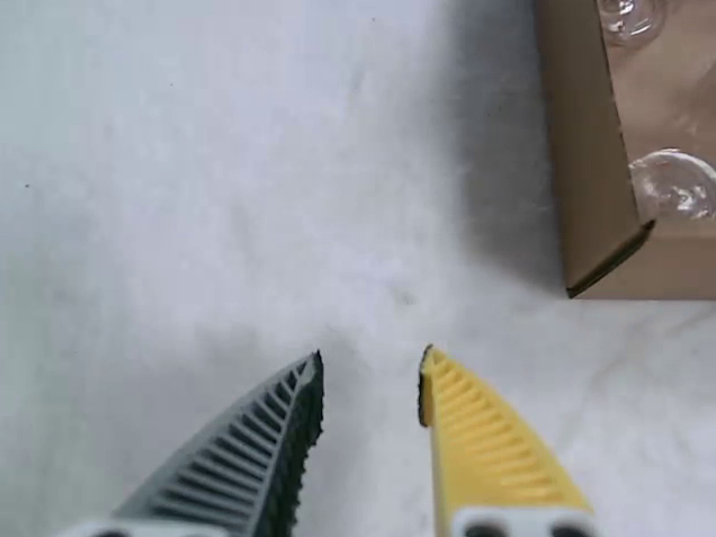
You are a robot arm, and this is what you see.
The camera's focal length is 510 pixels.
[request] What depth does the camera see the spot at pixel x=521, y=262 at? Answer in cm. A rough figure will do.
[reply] I'd estimate 16 centimeters.
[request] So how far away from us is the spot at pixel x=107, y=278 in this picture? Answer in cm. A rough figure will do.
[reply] Looks like 15 centimeters.
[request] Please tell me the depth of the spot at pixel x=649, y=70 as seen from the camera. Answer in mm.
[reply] About 166 millimeters.
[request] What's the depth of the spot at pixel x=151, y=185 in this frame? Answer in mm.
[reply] The spot at pixel x=151, y=185 sits about 160 millimeters away.
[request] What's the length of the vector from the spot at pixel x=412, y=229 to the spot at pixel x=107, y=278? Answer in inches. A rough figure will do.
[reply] Roughly 4 inches.
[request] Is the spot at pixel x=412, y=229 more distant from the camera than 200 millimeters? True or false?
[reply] False
